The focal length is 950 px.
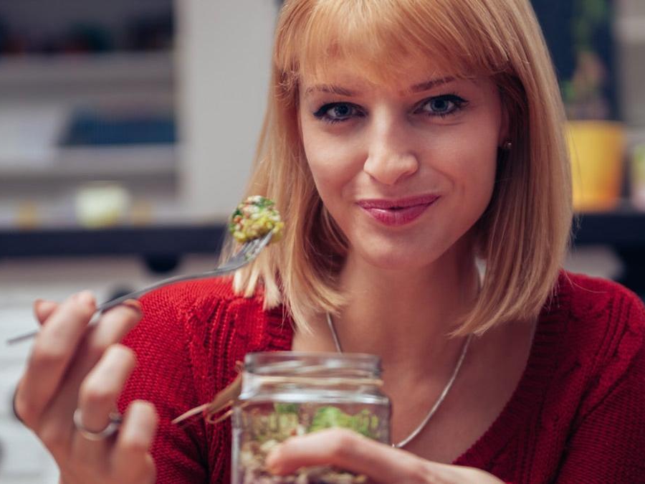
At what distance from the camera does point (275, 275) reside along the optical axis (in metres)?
1.20

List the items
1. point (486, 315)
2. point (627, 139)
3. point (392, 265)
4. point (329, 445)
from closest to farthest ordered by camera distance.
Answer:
point (329, 445) → point (392, 265) → point (486, 315) → point (627, 139)

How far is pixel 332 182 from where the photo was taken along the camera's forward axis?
3.17 feet

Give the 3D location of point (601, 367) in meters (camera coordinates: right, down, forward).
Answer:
(0.34, 0.15, 1.16)

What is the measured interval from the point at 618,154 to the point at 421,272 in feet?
4.34

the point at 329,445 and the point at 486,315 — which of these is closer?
the point at 329,445

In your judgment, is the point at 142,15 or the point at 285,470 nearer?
the point at 285,470

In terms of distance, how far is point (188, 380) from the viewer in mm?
1123

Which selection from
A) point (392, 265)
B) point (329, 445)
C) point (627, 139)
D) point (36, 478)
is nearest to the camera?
point (329, 445)

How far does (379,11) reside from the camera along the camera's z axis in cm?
90

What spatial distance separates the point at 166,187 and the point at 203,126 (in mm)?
800

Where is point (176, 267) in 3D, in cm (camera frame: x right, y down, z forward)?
(-28, 5, 181)

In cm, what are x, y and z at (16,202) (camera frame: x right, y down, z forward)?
(-158, -20, 485)

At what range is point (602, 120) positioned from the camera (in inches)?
115

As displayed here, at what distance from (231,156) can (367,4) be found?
10.6ft

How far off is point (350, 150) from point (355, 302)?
0.95 ft

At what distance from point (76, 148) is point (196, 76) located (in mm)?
871

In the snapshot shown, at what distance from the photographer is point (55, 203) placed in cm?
482

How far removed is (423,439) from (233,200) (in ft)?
10.3

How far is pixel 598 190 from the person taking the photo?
2193 mm

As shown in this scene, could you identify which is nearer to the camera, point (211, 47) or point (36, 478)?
point (36, 478)

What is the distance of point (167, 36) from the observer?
15.2ft

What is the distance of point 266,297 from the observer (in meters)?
1.18
